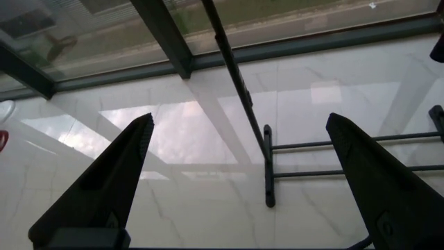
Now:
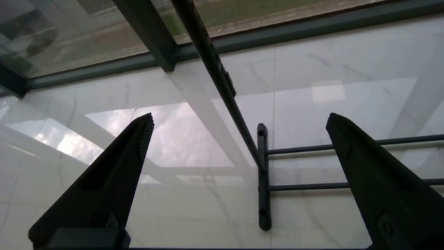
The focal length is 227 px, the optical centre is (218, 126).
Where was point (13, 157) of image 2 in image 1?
[51, 153]
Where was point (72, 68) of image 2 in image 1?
[96, 73]
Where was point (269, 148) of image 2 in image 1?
[273, 144]
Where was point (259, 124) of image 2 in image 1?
[265, 125]
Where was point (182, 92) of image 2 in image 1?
[198, 96]
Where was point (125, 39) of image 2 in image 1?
[148, 50]
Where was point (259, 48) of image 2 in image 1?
[263, 60]
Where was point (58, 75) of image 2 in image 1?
[83, 79]
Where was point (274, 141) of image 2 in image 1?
[277, 139]
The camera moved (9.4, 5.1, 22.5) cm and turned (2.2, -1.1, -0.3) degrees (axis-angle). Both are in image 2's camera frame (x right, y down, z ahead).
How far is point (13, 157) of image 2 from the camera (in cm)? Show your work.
In image 1: (51, 153)
Lens distortion: small
Corrected for the turn = (51, 153) rotated by (-2.2, 1.1, 0.3) degrees = (57, 161)
Shift in x = 57 - 13 = 44 px
Pixels from centre = 57 - 218 = -161 px
Depth = (focal length · move right - pixels from centre · move ahead) / shift = (227 · 9.4 - (-161) · 22.5) / 44 = (2133.8 - (-3622.5)) / 44 = 5756.3 / 44 = 130.8 cm
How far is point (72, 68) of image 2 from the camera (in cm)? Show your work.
In image 1: (96, 73)
Lens distortion: small
Corrected for the turn = (96, 73) rotated by (-2.2, 1.1, 0.3) degrees = (103, 82)
Shift in x = 103 - 72 = 31 px
Pixels from centre = 103 - 218 = -115 px
Depth = (focal length · move right - pixels from centre · move ahead) / shift = (227 · 9.4 - (-115) · 22.5) / 31 = (2133.8 - (-2587.5)) / 31 = 4721.3 / 31 = 152.3 cm
